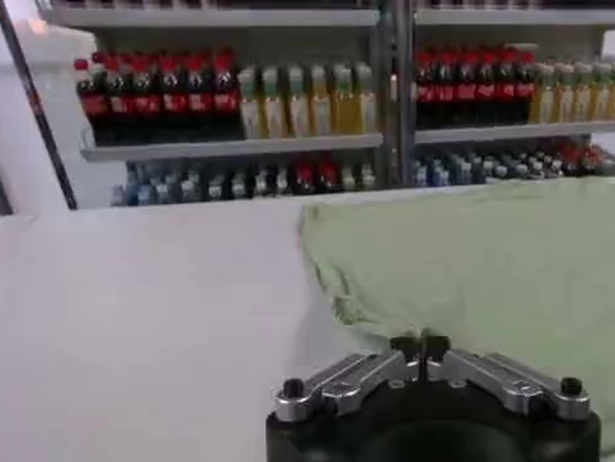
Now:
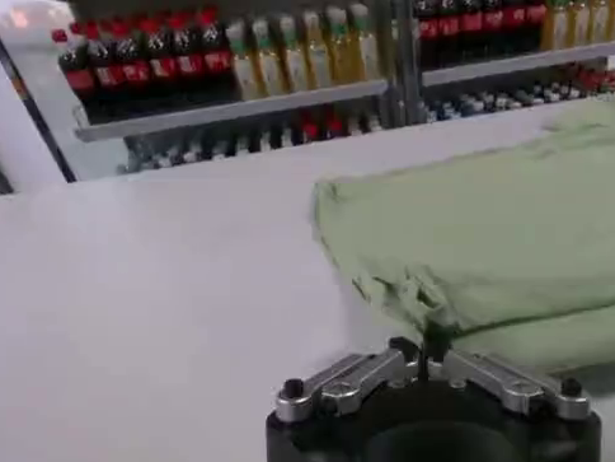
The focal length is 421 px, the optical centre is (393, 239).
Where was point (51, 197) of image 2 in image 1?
[53, 222]
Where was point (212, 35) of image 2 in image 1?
[225, 77]
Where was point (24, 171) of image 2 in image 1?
[21, 180]
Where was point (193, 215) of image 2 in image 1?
[184, 255]
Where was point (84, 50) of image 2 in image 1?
[102, 78]
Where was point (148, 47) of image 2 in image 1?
[162, 82]
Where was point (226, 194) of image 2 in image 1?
[217, 237]
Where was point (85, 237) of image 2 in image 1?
[82, 265]
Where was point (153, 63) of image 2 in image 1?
[165, 97]
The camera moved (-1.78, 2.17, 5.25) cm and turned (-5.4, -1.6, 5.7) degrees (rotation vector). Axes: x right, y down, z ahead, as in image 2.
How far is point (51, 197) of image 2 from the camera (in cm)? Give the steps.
Match in image 1: (53, 222)
Lens distortion: small
Corrected for the turn = (53, 222) rotated by (5.4, 1.6, -5.7) degrees = (69, 216)
Disparity in y = 216 - 197 = 19 px
Pixels from centre = 216 - 239 = -23 px
Depth = (focal length * move down - pixels from centre * move ahead) / disparity = (421 * 2.17 - (-23) * 5.25) / 19 = (913.57 - (-120.75)) / 19 = 1034.32 / 19 = 54.4 cm
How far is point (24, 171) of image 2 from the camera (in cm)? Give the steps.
Match in image 1: (21, 180)
Lens distortion: small
Corrected for the turn = (21, 180) rotated by (5.4, 1.6, -5.7) degrees = (31, 177)
Disparity in x = 31 - 24 = 7 px, too small to triangulate
Depth by eye ~ 172.5 cm
